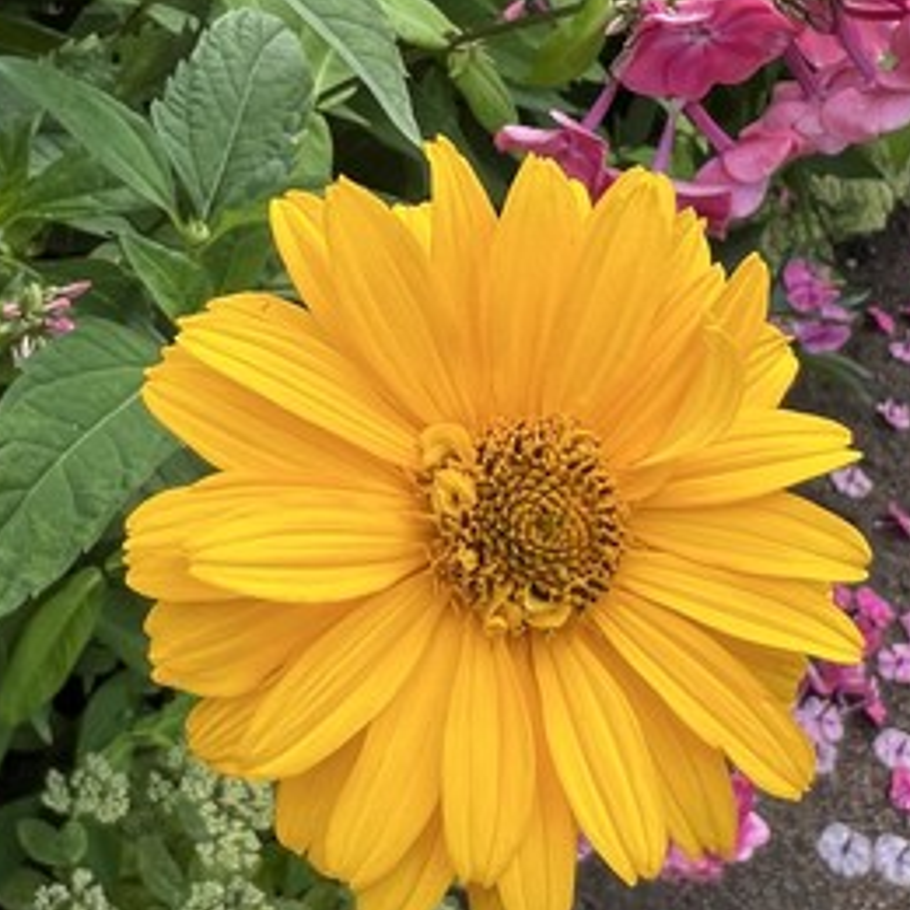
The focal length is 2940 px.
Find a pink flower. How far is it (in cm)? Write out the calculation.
Pixel: (701, 43)
Opposite edges: (617, 71), (785, 19)
Span in pixels = √((785 - 617)² + (71 - 19)²) = 176 px
Actual span ≈ 2.2 cm
Depth = focal length × actual span / span in pixels = 2940 × 2.2 / 176 = 36.8 cm
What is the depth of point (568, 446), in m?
0.316
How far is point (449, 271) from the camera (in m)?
0.306
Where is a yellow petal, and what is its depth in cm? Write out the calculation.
Pixel: (600, 754)
Opposite edges: (558, 635), (642, 873)
Span in pixels = √((642 - 558)² + (873 - 635)²) = 252 px
Actual span ≈ 2.6 cm
Depth = focal length × actual span / span in pixels = 2940 × 2.6 / 252 = 30.3 cm
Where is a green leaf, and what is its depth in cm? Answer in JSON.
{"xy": [43, 481], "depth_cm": 31.3}
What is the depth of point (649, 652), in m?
0.308
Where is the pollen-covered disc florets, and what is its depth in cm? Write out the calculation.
Pixel: (523, 519)
Opposite edges: (488, 432), (565, 624)
Span in pixels = √((565 - 488)² + (624 - 432)²) = 207 px
Actual span ≈ 2.2 cm
Depth = focal length × actual span / span in pixels = 2940 × 2.2 / 207 = 31.2 cm
